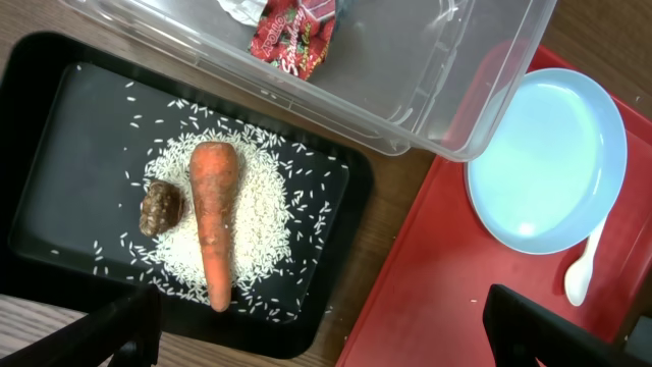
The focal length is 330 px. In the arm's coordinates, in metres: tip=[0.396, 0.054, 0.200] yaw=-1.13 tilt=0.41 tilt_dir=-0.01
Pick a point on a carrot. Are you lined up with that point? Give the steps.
Carrot: at (215, 218)
Going straight down, the gripper lands at: (282, 201)
Gap right in the image ≈ -0.054 m
Gap up in the image ≈ -0.008 m
Image right, in the arm's axes = (cos(yaw), sin(yaw)) = (cos(-1.13), sin(-1.13)) = (0.427, -0.904)
Image up, in the arm's axes = (-sin(yaw), cos(yaw)) = (0.904, 0.427)
Move = gap right · image right + gap up · image up = -0.054 · (0.427, -0.904) + (-0.008) · (0.904, 0.427) = (-0.030, 0.045) m
Target = tip + move = (0.396, 0.054) + (-0.030, 0.045) = (0.366, 0.099) m
Length of the move = √((-0.030)² + 0.045²) = 0.054 m
Lined up (within 0.02 m)? 0.054 ≥ 0.02, so no
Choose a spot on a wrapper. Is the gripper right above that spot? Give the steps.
Wrapper: at (296, 42)
Going straight down, the gripper lands at: (282, 201)
Gap right in the image ≈ 0.010 m
Gap up in the image ≈ 0.131 m
Image right, in the arm's axes = (cos(yaw), sin(yaw)) = (cos(-1.13), sin(-1.13)) = (0.427, -0.904)
Image up, in the arm's axes = (-sin(yaw), cos(yaw)) = (0.904, 0.427)
Move = gap right · image right + gap up · image up = 0.010 · (0.427, -0.904) + 0.131 · (0.904, 0.427) = (0.123, 0.047) m
Target = tip + move = (0.396, 0.054) + (0.123, 0.047) = (0.519, 0.101) m
Length of the move = √(0.123² + 0.047²) = 0.132 m
Lined up (within 0.02 m)? 0.132 ≥ 0.02, so no
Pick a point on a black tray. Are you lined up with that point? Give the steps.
Black tray: at (61, 122)
Going straight down, the gripper lands at: (282, 201)
Gap right in the image ≈ -0.173 m
Gap up in the image ≈ 0.066 m
Image right, in the arm's axes = (cos(yaw), sin(yaw)) = (cos(-1.13), sin(-1.13)) = (0.427, -0.904)
Image up, in the arm's axes = (-sin(yaw), cos(yaw)) = (0.904, 0.427)
Move = gap right · image right + gap up · image up = -0.173 · (0.427, -0.904) + 0.066 · (0.904, 0.427) = (-0.014, 0.185) m
Target = tip + move = (0.396, 0.054) + (-0.014, 0.185) = (0.382, 0.239) m
Length of the move = √((-0.014)² + 0.185²) = 0.186 m
Lined up (within 0.02 m)? 0.186 ≥ 0.02, so no
